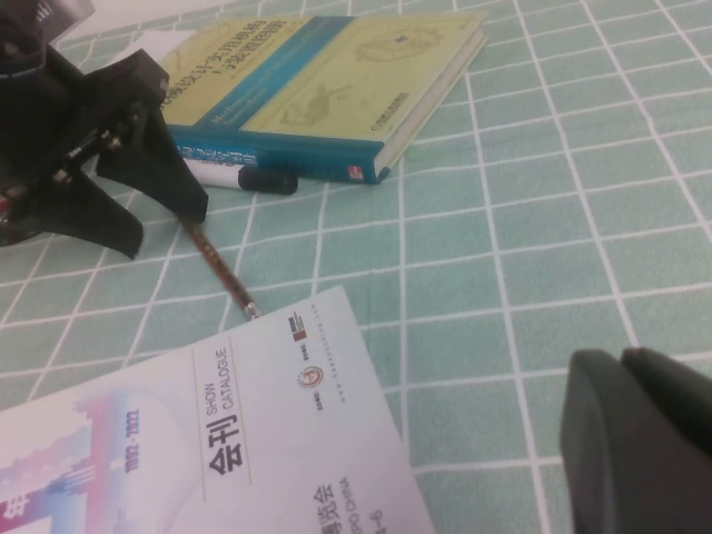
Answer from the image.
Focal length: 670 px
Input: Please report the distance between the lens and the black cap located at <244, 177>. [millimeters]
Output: 419 millimeters
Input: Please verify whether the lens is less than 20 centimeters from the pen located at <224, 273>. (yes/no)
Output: No
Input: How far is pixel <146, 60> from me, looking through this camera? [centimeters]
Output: 35.5 centimeters
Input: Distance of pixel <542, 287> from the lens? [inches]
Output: 12.0 inches
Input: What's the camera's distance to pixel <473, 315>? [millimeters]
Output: 304 millimeters
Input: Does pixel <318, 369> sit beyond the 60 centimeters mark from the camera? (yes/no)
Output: No
